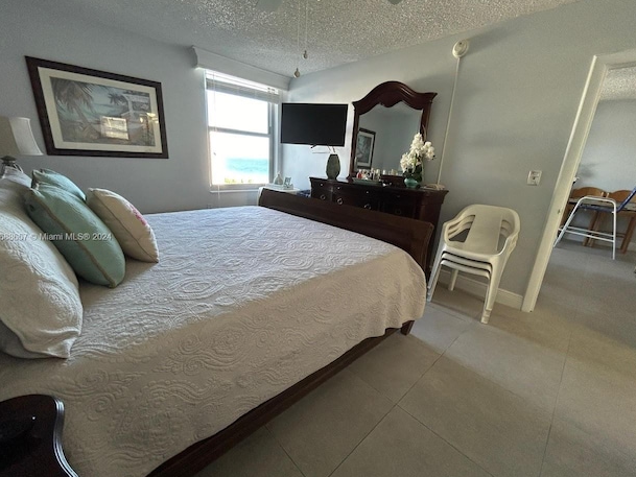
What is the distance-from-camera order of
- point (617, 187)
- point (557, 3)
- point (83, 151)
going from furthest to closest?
1. point (617, 187)
2. point (83, 151)
3. point (557, 3)

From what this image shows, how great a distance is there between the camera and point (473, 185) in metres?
2.42

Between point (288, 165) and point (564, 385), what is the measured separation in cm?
392

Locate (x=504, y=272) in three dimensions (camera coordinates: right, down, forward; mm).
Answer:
(1720, 314, 2350)

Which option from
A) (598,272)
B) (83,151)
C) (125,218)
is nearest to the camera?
(125,218)

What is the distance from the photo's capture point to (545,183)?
6.76ft

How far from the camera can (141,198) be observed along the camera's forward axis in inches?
121

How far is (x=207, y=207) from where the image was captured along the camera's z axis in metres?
3.64

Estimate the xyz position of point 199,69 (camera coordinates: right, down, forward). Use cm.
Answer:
(-147, -211, 313)

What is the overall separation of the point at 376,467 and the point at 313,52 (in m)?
3.61

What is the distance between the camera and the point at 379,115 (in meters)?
2.92

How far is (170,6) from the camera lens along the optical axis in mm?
2159

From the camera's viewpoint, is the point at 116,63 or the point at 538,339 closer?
the point at 538,339

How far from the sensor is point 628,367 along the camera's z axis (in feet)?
5.28

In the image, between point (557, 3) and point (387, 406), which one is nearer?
point (387, 406)

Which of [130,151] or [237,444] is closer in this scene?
[237,444]

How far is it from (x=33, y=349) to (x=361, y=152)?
317 cm

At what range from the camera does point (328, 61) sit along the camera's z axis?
3.12 m

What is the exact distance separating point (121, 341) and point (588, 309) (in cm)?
336

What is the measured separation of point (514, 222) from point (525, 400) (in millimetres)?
1373

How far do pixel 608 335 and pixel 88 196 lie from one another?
3.43m

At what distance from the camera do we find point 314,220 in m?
2.12

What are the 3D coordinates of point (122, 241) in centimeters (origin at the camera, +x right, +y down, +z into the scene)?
(-87, 1, 112)
